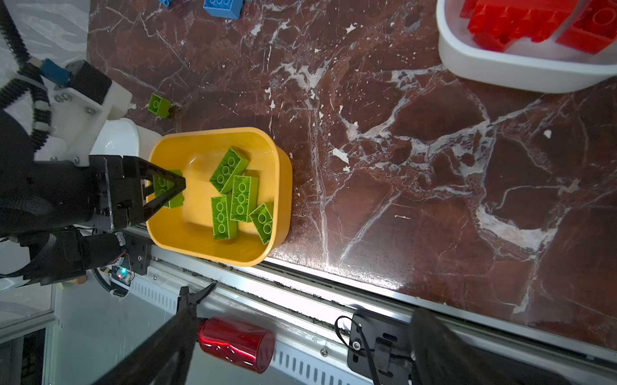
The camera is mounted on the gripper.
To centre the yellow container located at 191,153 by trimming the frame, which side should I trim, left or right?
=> right
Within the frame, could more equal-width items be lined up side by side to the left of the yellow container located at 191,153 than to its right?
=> no
